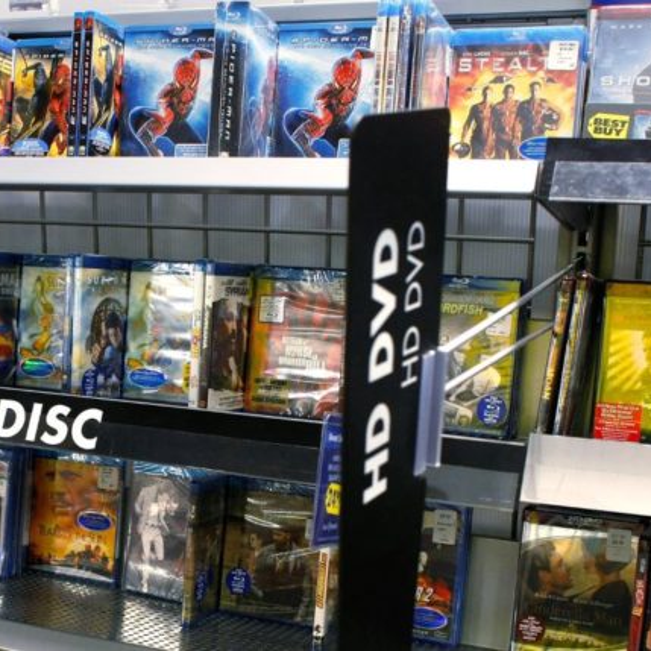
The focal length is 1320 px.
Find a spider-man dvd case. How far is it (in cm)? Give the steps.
Location: (322, 87)
Endpoints: (305, 157), (339, 23)
Span in the image = √((339 − 305)² + (157 − 23)²) = 138 px
True span ≈ 16.1 cm
Distance = focal length × true span ÷ span in the image = 1320 × 16.1 ÷ 138 = 154.0 cm
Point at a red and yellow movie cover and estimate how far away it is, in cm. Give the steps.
Location: (296, 342)
Endpoints: (290, 415), (304, 269)
Span in the image = √((304 − 290)² + (415 − 269)²) = 147 px
True span ≈ 17.9 cm
Distance = focal length × true span ÷ span in the image = 1320 × 17.9 ÷ 147 = 160.7 cm
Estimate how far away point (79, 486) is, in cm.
179.1
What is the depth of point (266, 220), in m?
1.831
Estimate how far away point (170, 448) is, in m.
1.486
